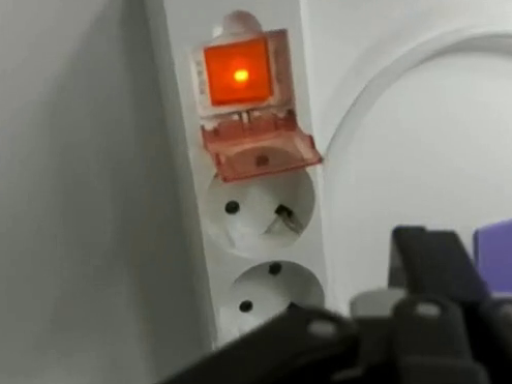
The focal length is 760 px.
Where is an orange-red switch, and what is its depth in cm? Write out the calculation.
Location: (240, 82)
Opposite edges: (207, 76), (270, 68)
Size in pixels = sqrt((270 - 207)**2 + (76 - 68)**2) = 64 px
True size ~ 2.1 cm
Depth = focal length * true size / size in pixels = 760 * 2.1 / 64 = 24.9 cm
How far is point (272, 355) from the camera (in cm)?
11.2
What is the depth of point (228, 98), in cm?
25.4
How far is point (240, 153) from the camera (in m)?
0.256
